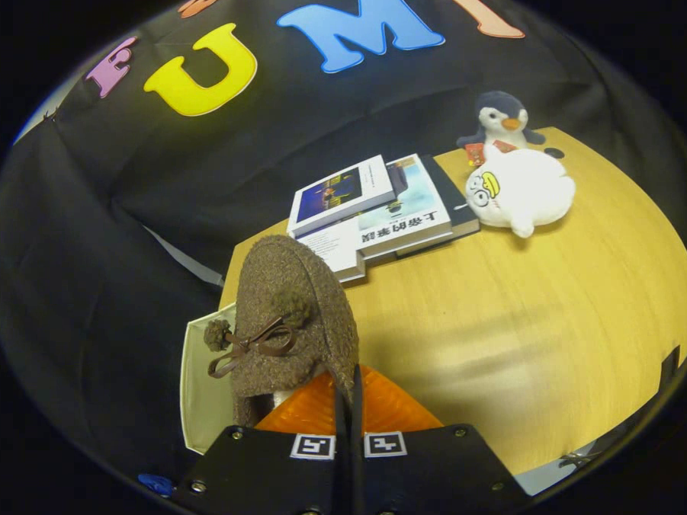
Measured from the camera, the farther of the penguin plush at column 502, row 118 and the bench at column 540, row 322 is the penguin plush.
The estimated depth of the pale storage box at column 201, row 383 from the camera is 31.0 cm.
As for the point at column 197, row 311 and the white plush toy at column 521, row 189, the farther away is the point at column 197, row 311.
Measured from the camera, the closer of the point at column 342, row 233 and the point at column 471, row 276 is the point at column 471, row 276.
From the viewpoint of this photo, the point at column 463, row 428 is 6.1 cm away.
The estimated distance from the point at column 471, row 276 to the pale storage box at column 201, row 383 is 48.2 cm.
